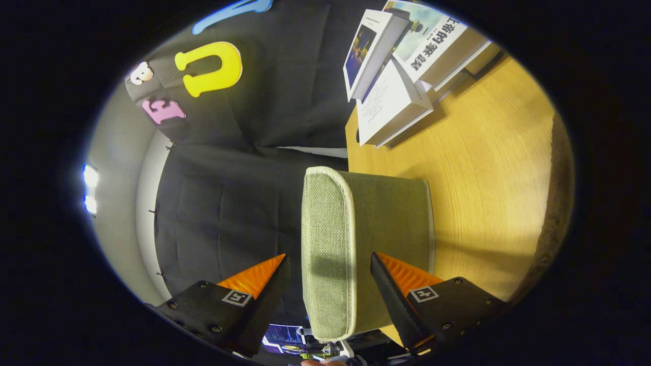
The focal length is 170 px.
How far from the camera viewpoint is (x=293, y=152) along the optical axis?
100.4cm

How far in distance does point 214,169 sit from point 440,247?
1.23 meters

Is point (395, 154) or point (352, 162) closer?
point (395, 154)

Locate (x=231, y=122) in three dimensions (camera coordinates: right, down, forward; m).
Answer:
(-0.537, -0.417, 0.725)

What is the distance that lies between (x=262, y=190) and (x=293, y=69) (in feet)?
2.52

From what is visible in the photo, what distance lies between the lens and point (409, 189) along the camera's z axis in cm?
21.5

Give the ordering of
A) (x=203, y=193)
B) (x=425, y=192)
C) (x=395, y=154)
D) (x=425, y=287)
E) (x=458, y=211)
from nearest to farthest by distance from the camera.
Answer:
1. (x=425, y=287)
2. (x=458, y=211)
3. (x=425, y=192)
4. (x=395, y=154)
5. (x=203, y=193)

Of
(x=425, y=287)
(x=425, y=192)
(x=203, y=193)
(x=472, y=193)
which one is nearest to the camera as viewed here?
(x=425, y=287)

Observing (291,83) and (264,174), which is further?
(264,174)

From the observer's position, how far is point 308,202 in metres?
0.17

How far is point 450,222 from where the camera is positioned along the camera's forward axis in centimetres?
17.6

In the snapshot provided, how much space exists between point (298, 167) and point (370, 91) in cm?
78.4

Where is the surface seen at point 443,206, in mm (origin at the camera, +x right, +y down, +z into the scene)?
(156, 27, 192)

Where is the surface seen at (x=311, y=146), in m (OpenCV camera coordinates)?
(-0.119, -0.312, 1.005)

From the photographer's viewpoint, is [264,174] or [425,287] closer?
[425,287]

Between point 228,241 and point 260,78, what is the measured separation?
1006 millimetres

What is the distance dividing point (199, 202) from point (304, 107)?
956mm

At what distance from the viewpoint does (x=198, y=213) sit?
0.86m

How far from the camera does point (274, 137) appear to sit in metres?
0.90

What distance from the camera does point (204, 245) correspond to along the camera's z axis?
2.653 ft

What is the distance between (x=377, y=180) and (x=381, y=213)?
47 millimetres

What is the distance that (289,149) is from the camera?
39.62 inches

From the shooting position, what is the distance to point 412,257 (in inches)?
7.22
